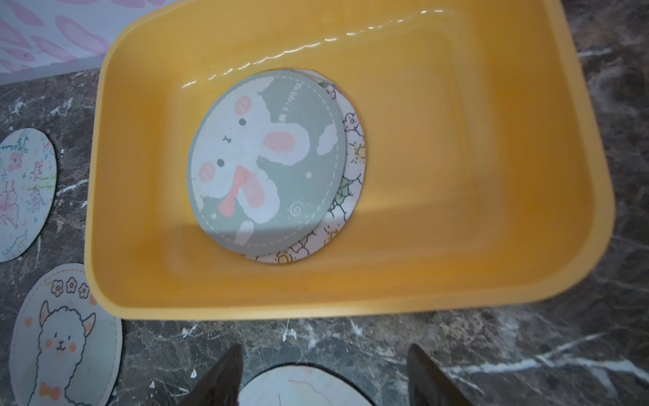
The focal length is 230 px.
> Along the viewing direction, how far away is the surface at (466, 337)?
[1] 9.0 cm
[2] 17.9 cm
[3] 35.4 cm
2
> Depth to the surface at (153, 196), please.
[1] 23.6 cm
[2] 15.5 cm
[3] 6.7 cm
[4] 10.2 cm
1
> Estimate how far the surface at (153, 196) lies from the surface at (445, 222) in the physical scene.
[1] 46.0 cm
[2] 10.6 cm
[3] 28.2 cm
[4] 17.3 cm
3
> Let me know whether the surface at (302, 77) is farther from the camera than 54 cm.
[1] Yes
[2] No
2
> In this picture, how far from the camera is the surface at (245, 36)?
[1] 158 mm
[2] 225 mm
2
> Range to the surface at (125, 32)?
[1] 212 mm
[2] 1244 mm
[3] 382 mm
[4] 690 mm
1
